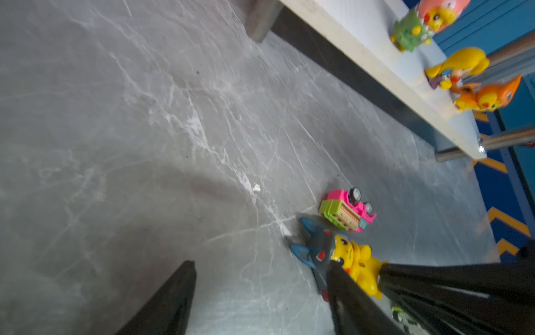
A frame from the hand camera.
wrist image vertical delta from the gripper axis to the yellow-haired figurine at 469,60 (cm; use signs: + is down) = -9.0
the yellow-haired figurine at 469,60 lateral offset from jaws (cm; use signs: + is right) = 27.1
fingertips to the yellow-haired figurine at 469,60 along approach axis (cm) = 20.5
